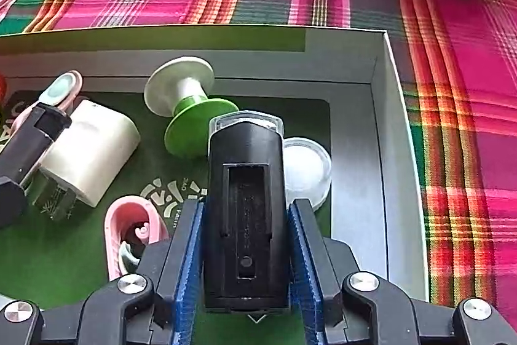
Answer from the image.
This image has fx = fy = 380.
Suppose the white plug adapter slid a tiny bit right within the picture. Would its on-screen distance from the chunky black block seen at <245, 214> grow? Answer: No
Which sideways nudge to the white plug adapter is the risky one with the chunky black block seen at <245, 214> nearby, right or left from the camera's view? Answer: Right
If the robot must leave behind whichever item appears nearer the top of the photo, which of the chunky black block seen at <245, 214> or the white plug adapter does it take? Answer: The chunky black block
